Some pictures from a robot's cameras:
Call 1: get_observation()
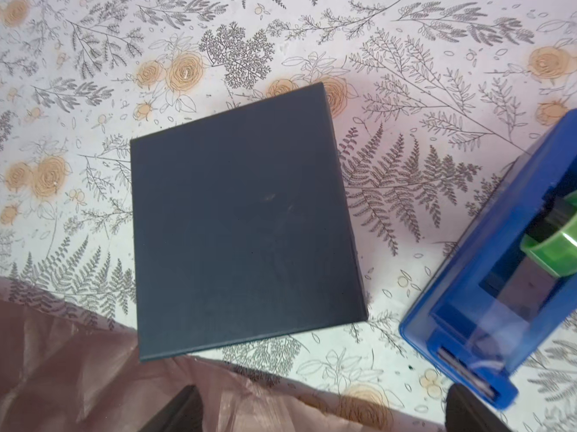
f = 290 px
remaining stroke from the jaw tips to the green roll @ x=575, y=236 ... 2.3 inches.
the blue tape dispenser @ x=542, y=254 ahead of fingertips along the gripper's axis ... 2.5 inches.
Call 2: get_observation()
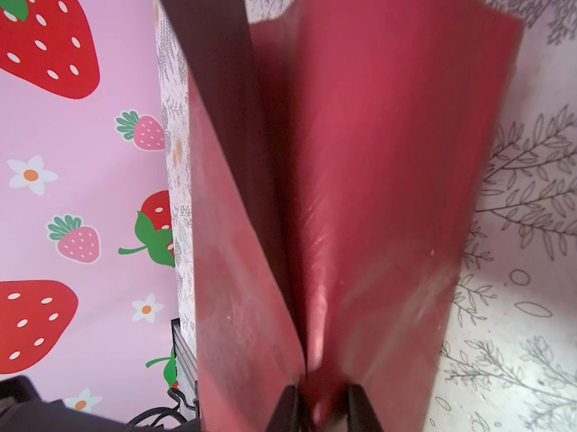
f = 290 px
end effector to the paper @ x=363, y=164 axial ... 0.5 inches.
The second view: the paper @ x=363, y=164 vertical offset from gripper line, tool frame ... 2.7 inches up.
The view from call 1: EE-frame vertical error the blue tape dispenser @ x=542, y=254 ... 0.6 inches up.
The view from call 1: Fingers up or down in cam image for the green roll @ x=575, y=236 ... Up.
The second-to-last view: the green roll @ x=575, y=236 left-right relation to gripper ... Right.
